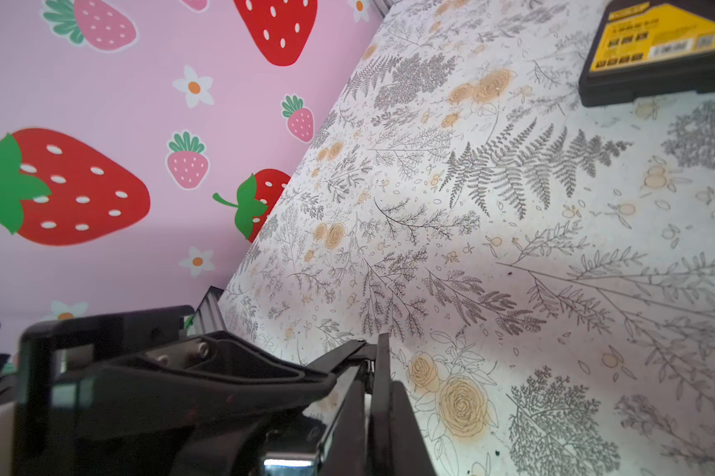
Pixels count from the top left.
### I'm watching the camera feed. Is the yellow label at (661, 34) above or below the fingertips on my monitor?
above

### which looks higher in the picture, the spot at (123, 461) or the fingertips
the fingertips

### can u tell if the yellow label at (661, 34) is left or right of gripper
right

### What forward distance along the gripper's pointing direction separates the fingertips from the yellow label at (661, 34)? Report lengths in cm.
17.7

